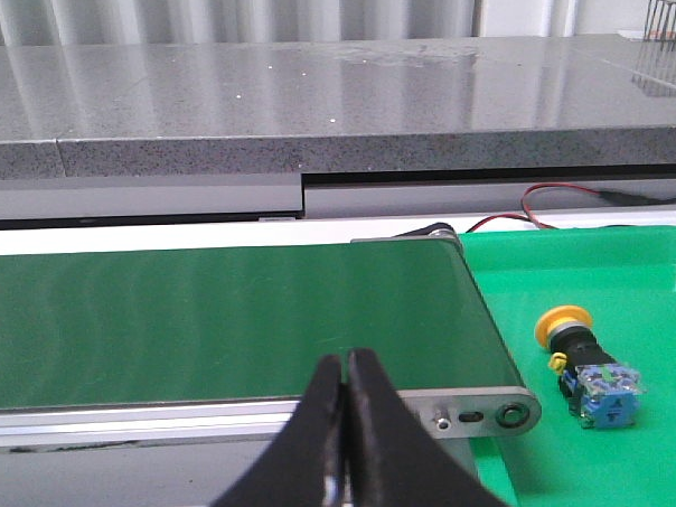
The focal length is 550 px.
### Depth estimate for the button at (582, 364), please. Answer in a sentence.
The range from the camera to the button at (582, 364) is 13 in.

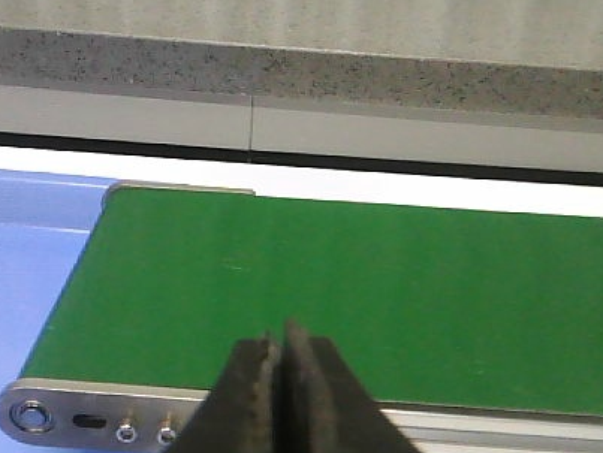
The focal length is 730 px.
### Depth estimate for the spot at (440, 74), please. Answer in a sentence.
The range from the camera to the spot at (440, 74) is 21 in.

